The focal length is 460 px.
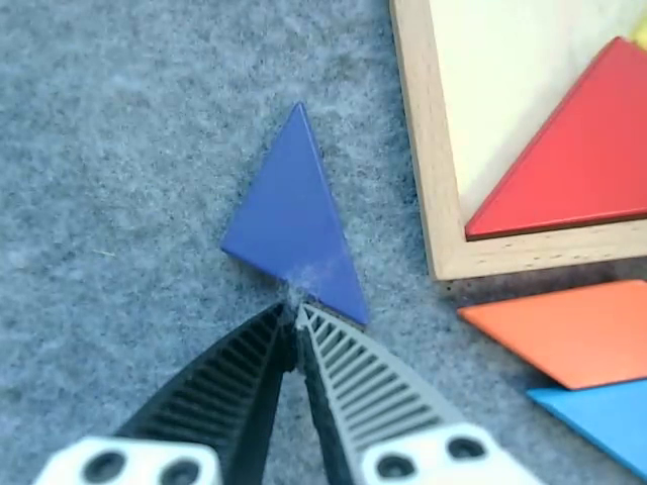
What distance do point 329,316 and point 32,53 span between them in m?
0.12

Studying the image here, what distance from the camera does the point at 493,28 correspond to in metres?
0.13

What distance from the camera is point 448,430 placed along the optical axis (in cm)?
7.7

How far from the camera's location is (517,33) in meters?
0.13

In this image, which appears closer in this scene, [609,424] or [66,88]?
[609,424]

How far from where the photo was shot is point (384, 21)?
13.3 centimetres

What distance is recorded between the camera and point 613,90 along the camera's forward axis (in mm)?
119

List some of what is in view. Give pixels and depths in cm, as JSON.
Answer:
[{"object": "dark blue triangle", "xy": [294, 227], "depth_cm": 12.1}]

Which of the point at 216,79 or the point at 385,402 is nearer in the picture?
the point at 385,402

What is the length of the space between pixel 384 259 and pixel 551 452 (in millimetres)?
67

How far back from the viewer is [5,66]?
0.14 m

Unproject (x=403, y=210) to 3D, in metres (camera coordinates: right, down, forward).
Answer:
(0.023, -0.009, 0.129)

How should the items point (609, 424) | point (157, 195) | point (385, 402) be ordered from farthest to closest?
point (157, 195), point (609, 424), point (385, 402)

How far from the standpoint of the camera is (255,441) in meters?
0.09

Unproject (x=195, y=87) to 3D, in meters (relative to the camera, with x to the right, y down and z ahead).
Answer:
(-0.038, -0.046, 0.135)

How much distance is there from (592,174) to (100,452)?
12.5 cm

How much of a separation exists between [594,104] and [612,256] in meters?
0.04

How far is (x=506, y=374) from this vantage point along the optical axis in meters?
0.12
